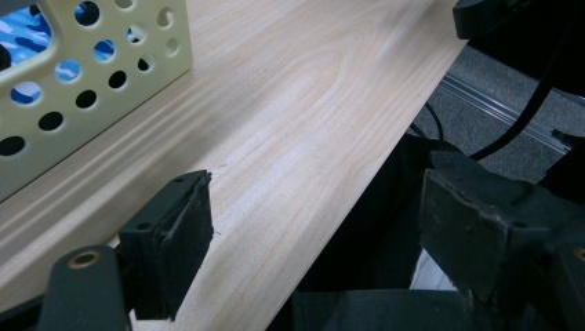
Q1. Can you tell how far the basket at pixel [83, 83] is from the camera? Tell me briefly.
A1. 4.5 inches.

Q2. Estimate the distance that separates point [228, 126] and the basket at pixel [83, 83]. Tell me briefly.
A2. It comes to 2.4 inches.

Q3. How far back from the lens is point [266, 177]? Tell me briefly.
A3. It's 5.5 inches away.

Q4. what is distance between point [413, 106] and point [86, 164]
Tell me briefly.
A4. 6.8 inches or so.

Q5. Say how far point [393, 144] is from point [382, 287]. Tell me briefly.
A5. They're about 4.0 inches apart.

Q6. what depth is point [382, 287] at
Tell me briefly.
A6. Around 7.9 inches.

